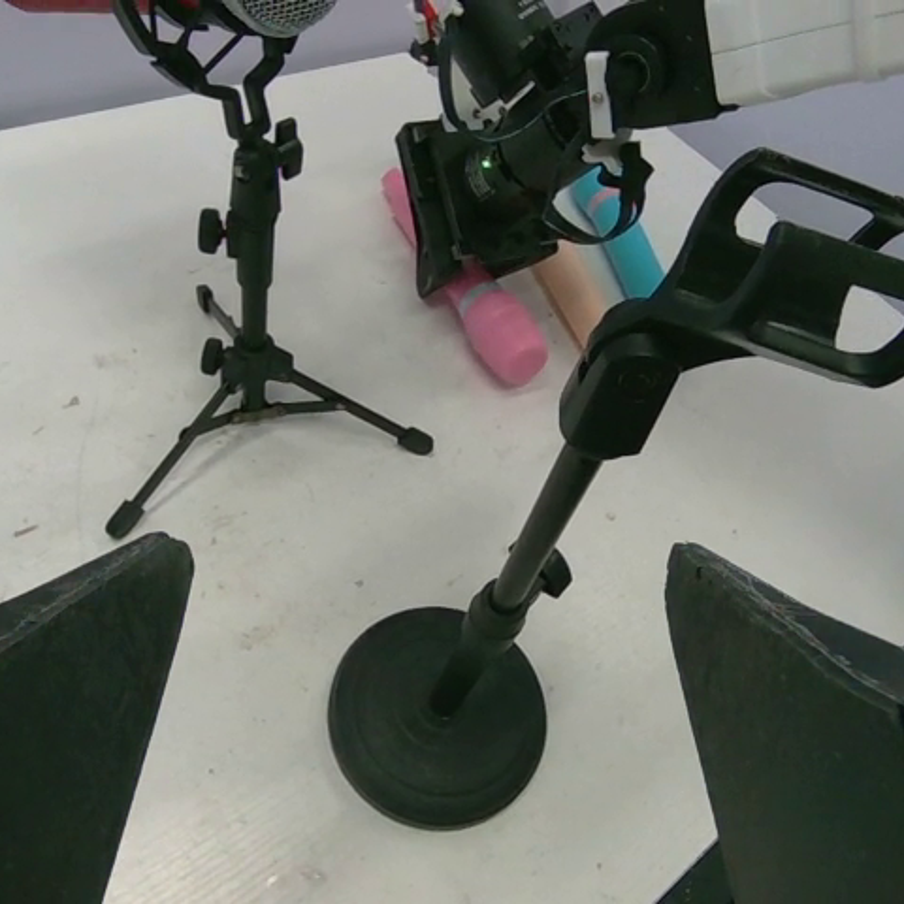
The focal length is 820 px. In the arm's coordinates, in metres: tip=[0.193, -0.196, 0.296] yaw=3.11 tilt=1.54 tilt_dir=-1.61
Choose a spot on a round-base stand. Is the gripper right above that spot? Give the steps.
Round-base stand: pixel (441, 771)
Going straight down, the gripper lands at: (304, 871)
Offset right in the image ≈ 0.062 m
Offset up in the image ≈ 0.045 m
Image right, in the arm's axes = (cos(yaw), sin(yaw)) = (cos(3.11), sin(3.11)) = (-1.000, 0.032)
Image up, in the arm's axes = (-sin(yaw), cos(yaw)) = (-0.032, -1.000)
Move = offset right * image right + offset up * image up = 0.062 * (-1.000, 0.032) + 0.045 * (-0.032, -1.000) = (-0.063, -0.043) m
New position = tip + move = (0.193, -0.196) + (-0.063, -0.043) = (0.130, -0.239) m
Length of the move = sqrt((-0.063)^2 + (-0.043)^2) = 0.076 m
Lined up (within 0.02 m)? 0.076 >= 0.02, so no
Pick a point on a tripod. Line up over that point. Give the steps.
Tripod: pixel (247, 362)
Going straight down, the gripper lands at: (304, 871)
Offset right in the image ≈ -0.066 m
Offset up in the image ≈ 0.248 m
Image right, in the arm's axes = (cos(yaw), sin(yaw)) = (cos(3.11), sin(3.11)) = (-1.000, 0.032)
Image up, in the arm's axes = (-sin(yaw), cos(yaw)) = (-0.032, -1.000)
Move = offset right * image right + offset up * image up = -0.066 * (-1.000, 0.032) + 0.248 * (-0.032, -1.000) = (0.058, -0.250) m
New position = tip + move = (0.193, -0.196) + (0.058, -0.250) = (0.251, -0.446) m
Length of the move = sqrt(0.058^2 + (-0.250)^2) = 0.257 m
Already lined up (within 0.02 m)? 0.257 >= 0.02, so no
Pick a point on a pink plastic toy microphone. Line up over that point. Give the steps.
Pink plastic toy microphone: pixel (503, 330)
Going straight down, the gripper lands at: (304, 871)
Offset right in the image ≈ 0.094 m
Offset up in the image ≈ 0.336 m
Image right, in the arm's axes = (cos(yaw), sin(yaw)) = (cos(3.11), sin(3.11)) = (-1.000, 0.032)
Image up, in the arm's axes = (-sin(yaw), cos(yaw)) = (-0.032, -1.000)
Move = offset right * image right + offset up * image up = 0.094 * (-1.000, 0.032) + 0.336 * (-0.032, -1.000) = (-0.105, -0.333) m
New position = tip + move = (0.193, -0.196) + (-0.105, -0.333) = (0.088, -0.529) m
Length of the move = sqrt((-0.105)^2 + (-0.333)^2) = 0.349 m
Already lined up (within 0.02 m)? 0.349 >= 0.02, so no
